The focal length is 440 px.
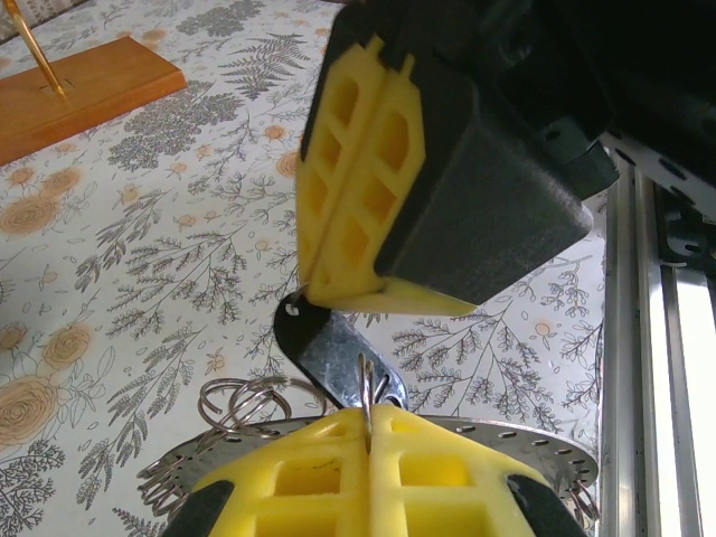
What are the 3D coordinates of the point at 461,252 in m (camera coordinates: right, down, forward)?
(0.020, -0.003, 0.086)

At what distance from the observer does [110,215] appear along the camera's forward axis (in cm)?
34.3

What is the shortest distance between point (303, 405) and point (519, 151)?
0.680 ft

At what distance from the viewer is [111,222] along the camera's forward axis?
338mm

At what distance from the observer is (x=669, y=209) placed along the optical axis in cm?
33.3

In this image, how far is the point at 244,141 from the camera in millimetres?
404

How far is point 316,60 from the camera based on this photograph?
0.501 metres

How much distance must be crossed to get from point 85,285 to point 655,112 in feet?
1.093

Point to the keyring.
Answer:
(339, 355)

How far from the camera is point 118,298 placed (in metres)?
0.292

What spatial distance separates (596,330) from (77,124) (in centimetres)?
47.5

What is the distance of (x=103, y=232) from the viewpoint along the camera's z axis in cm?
33.1

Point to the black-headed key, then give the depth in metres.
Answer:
[319,341], 0.114 metres

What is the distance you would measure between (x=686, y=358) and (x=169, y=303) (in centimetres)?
32.9

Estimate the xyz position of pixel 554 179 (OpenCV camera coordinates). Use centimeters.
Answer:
(3.7, -1.7, 8.3)

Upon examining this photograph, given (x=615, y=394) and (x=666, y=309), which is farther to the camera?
(x=666, y=309)

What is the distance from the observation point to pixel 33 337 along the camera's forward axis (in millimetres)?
274

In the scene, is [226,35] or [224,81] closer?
[224,81]

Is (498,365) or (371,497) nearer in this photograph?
(371,497)
